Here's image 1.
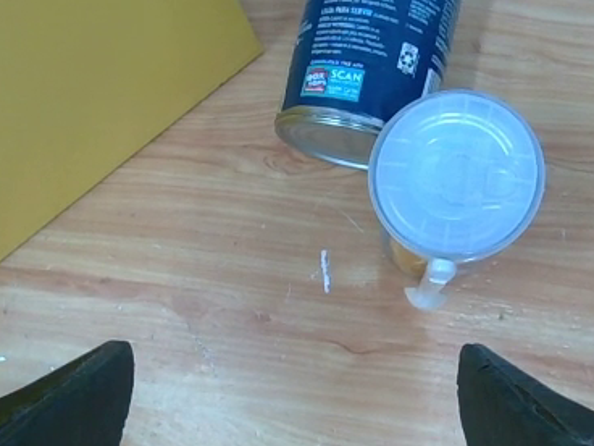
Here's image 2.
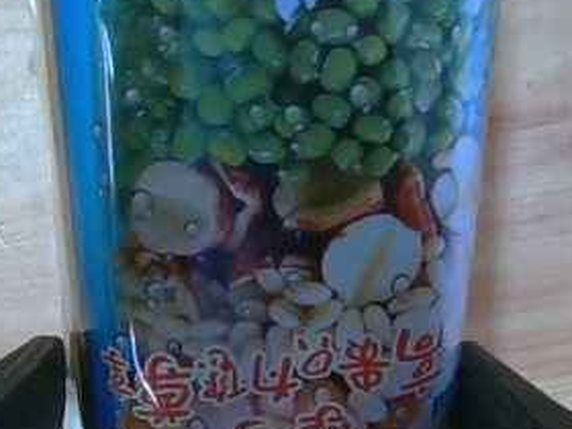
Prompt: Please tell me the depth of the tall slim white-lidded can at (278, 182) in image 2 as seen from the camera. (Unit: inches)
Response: 3.9

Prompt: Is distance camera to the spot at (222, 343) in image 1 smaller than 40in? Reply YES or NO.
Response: YES

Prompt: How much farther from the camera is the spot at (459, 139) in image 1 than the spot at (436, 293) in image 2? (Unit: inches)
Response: 5.1

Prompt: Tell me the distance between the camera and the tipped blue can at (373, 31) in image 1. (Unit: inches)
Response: 12.4

